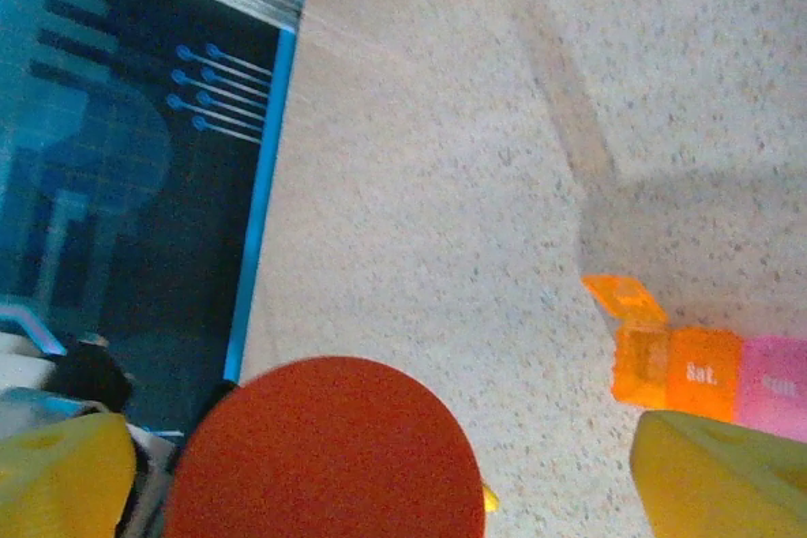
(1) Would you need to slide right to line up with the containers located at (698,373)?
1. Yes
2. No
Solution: 1
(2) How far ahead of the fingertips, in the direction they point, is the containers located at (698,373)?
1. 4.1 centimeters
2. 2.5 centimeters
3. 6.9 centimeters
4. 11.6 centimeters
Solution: 4
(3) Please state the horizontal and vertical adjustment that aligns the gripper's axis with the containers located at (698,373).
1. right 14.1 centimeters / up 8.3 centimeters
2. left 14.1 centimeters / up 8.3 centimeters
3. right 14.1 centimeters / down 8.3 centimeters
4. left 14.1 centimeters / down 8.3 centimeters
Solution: 3
